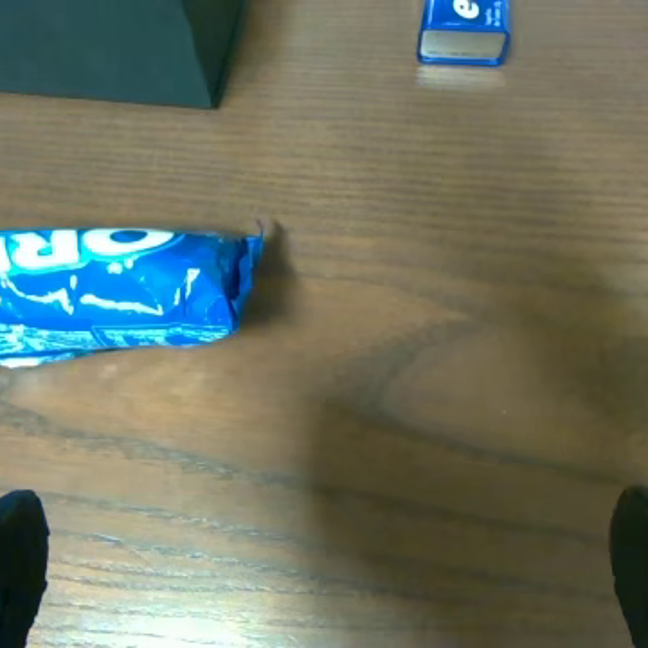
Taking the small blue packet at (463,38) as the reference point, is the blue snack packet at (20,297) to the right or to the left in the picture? Left
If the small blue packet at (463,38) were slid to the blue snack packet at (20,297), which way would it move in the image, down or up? Down
